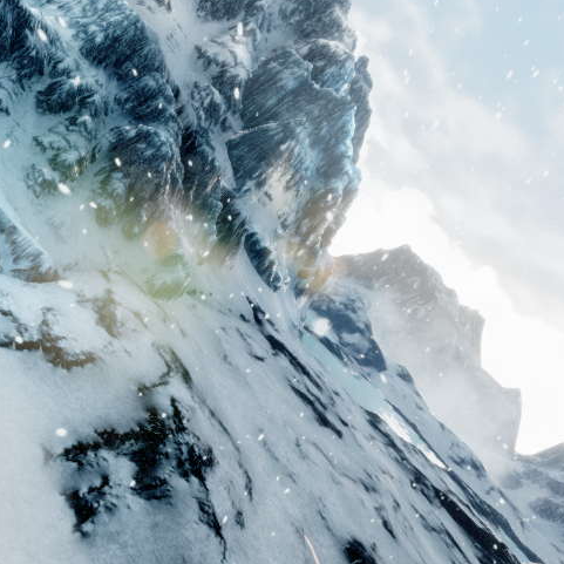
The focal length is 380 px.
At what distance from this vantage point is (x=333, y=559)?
24.2 feet

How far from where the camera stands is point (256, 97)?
2439 cm

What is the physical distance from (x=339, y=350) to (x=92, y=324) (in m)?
35.2

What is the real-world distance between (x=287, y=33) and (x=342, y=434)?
3136 centimetres

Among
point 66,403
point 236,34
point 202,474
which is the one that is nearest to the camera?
point 66,403

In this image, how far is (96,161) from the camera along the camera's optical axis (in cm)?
873

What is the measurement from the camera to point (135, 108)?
999 centimetres

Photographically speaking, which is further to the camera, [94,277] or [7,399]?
[94,277]

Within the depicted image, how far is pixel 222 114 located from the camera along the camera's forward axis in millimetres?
21888

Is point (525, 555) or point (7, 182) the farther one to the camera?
point (525, 555)

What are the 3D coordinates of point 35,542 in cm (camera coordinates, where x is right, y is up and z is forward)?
(-227, -237, 348)

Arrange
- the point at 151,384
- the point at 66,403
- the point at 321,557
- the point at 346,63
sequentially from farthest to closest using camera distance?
1. the point at 346,63
2. the point at 321,557
3. the point at 151,384
4. the point at 66,403

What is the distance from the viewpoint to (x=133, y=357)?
6.48 meters

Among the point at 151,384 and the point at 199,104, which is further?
the point at 199,104

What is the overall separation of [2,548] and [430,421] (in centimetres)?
5224

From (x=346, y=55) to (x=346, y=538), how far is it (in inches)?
1232

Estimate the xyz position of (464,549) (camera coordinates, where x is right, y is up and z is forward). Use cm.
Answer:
(658, -965, 1491)

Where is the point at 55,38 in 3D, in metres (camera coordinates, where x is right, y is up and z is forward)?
(-5.49, 5.92, 8.33)

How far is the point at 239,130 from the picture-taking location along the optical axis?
23439mm

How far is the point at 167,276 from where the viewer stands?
9.88 m

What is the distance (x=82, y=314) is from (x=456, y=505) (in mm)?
18035

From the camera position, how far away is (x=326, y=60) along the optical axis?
2851 centimetres

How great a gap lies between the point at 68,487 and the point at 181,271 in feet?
22.9
